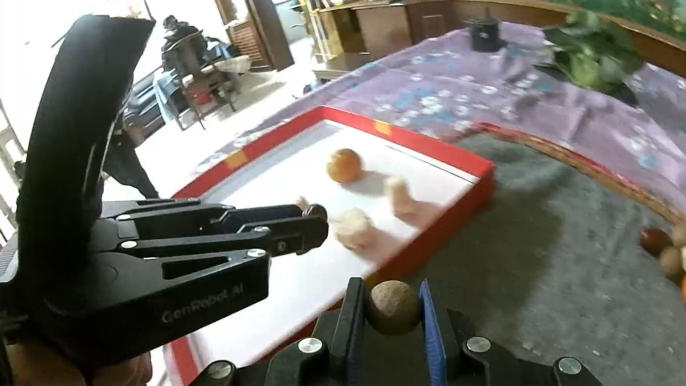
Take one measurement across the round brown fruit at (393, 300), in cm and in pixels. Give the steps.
Actual size ≈ 2.1 cm
Opposite edges: (393, 280), (393, 336)
Size in pixels = 336 - 280 = 56 px
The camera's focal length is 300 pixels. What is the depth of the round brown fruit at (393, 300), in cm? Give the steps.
Distance = focal length × actual size / size in pixels = 300 × 2.1 / 56 = 11.2 cm
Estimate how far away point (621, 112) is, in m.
0.28
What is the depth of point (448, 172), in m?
0.26
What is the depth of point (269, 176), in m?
0.32
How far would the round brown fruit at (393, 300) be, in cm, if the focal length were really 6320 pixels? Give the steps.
Distance = focal length × actual size / size in pixels = 6320 × 2.1 / 56 = 237.0 cm
